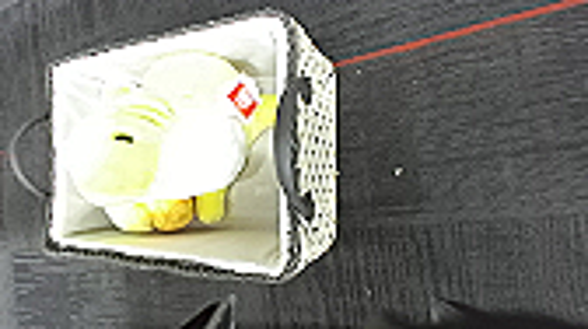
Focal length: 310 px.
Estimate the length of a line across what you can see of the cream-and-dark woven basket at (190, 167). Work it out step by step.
Actual size: about 28.6 cm
Endpoints: (190, 29), (190, 274)
Apparent size = 274 - 29 = 245 px
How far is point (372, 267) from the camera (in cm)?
44.3
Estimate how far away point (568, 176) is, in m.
0.35
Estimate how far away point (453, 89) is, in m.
0.41
